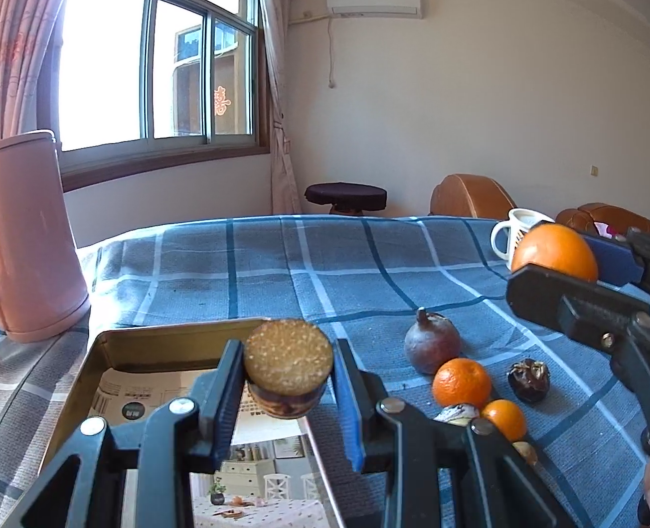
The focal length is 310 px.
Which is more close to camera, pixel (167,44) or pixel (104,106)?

It's pixel (104,106).

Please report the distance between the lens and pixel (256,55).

Looks like 75.9 in.

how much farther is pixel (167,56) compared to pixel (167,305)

Just about 34.9 in.

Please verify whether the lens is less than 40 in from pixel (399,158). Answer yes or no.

no

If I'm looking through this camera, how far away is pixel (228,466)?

About 5.9 in.

